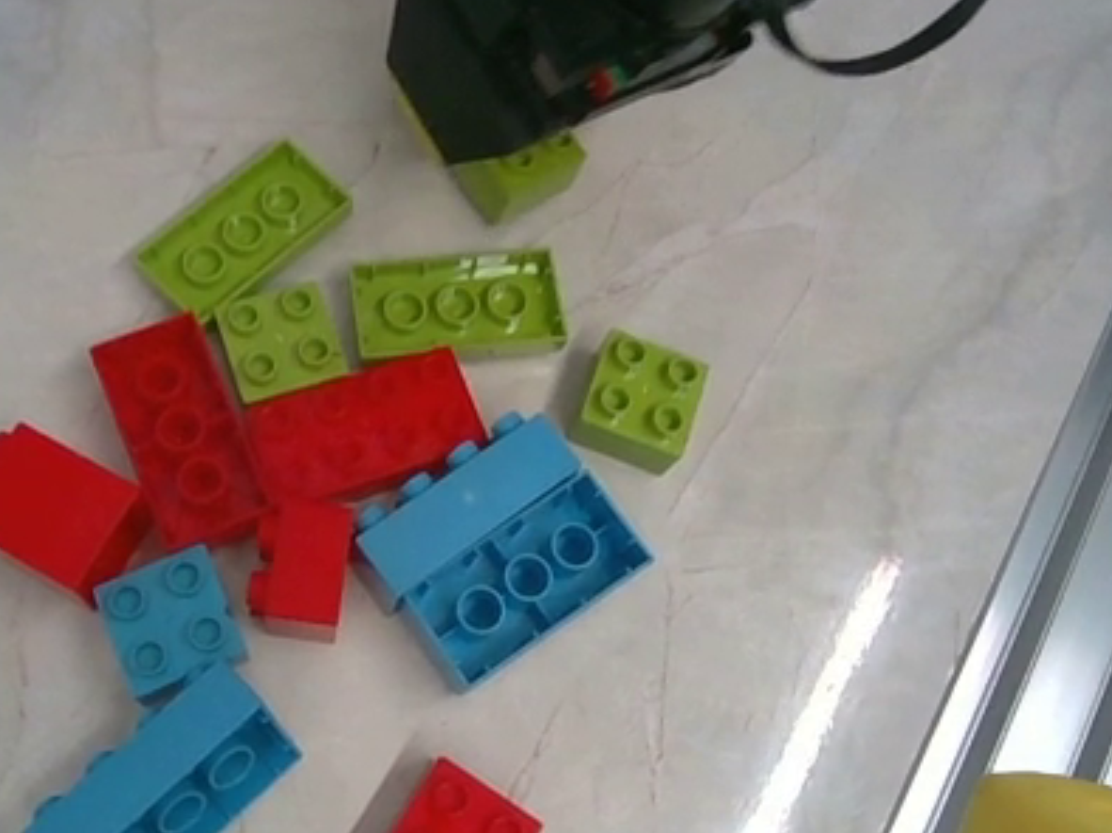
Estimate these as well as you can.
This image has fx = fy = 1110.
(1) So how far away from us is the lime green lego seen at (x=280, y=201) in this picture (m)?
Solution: 0.350 m.
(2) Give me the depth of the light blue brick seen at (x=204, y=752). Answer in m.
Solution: 0.266 m.
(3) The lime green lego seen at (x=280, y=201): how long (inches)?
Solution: 2.5 in.
